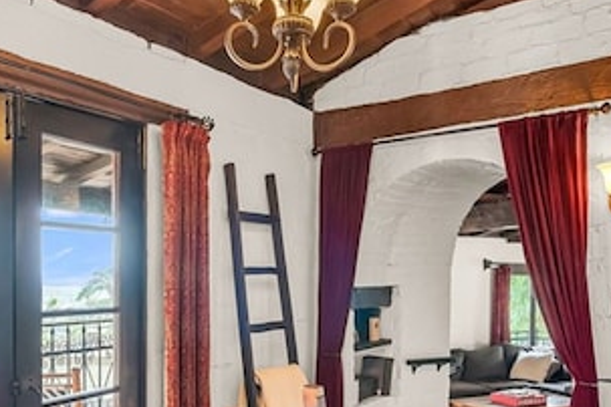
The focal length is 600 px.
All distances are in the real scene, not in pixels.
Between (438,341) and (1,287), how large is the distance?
3.17 meters

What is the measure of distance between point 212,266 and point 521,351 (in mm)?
5322

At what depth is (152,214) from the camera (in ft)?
8.70

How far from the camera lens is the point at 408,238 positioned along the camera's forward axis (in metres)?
4.14

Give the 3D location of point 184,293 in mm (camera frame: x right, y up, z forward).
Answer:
(-539, -398, 2571)

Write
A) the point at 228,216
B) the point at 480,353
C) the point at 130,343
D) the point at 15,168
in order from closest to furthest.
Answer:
the point at 15,168 < the point at 130,343 < the point at 228,216 < the point at 480,353

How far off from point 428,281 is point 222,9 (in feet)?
7.91

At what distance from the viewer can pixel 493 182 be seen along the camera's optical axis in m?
4.11

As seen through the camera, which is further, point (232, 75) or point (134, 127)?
point (232, 75)

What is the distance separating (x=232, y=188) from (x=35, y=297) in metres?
1.15

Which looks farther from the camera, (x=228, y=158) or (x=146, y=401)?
(x=228, y=158)

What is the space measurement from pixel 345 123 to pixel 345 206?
1.59ft

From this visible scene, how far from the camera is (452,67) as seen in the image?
338 centimetres

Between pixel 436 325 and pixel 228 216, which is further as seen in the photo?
pixel 436 325

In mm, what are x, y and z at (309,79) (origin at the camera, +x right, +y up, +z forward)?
(1, 704, 3641)

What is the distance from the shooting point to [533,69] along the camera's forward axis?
3153 millimetres

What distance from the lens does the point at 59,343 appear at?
7.40 ft

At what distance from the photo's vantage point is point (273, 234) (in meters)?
3.26

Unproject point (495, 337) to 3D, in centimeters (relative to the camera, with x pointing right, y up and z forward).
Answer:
(236, -173, 781)

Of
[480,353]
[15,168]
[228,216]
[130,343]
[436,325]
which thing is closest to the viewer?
[15,168]

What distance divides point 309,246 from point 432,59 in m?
1.24

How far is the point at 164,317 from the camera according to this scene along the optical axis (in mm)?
2580

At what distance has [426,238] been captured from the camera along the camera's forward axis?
427 cm
